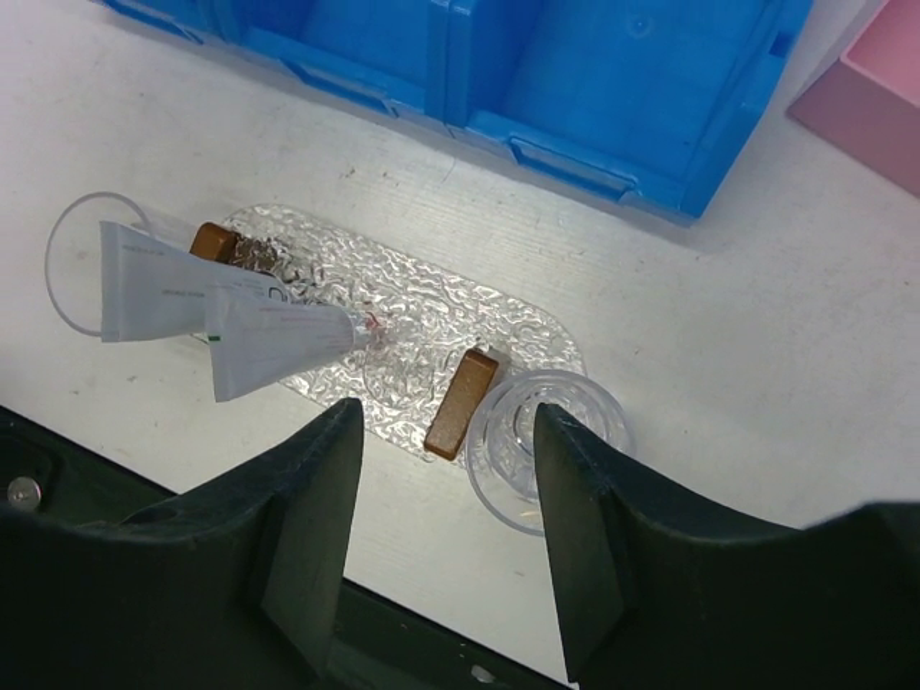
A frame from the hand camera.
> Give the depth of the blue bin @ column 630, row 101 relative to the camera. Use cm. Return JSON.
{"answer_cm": 35.5}
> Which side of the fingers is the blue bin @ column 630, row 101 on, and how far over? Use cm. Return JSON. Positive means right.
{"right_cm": 11.2}
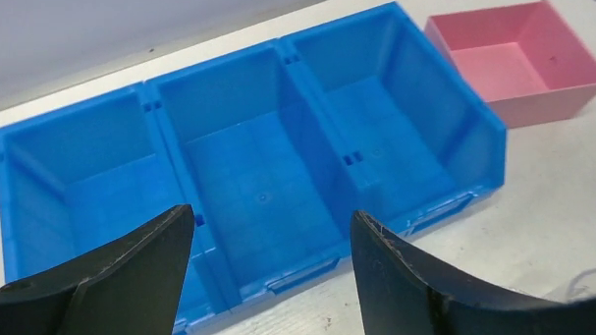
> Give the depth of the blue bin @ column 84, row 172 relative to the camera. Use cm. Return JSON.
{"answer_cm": 45.8}
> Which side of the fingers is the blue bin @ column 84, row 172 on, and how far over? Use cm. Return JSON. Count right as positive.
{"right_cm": -23.4}
